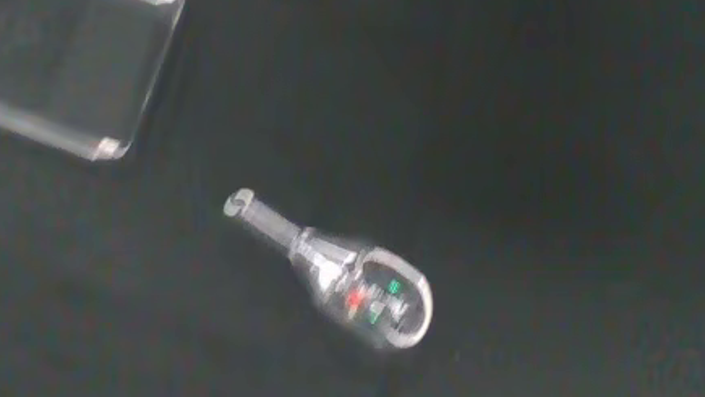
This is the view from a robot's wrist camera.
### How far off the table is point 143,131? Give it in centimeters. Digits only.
0.0

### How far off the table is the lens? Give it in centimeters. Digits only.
41.2

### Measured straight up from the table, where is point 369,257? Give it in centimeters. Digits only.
1.6

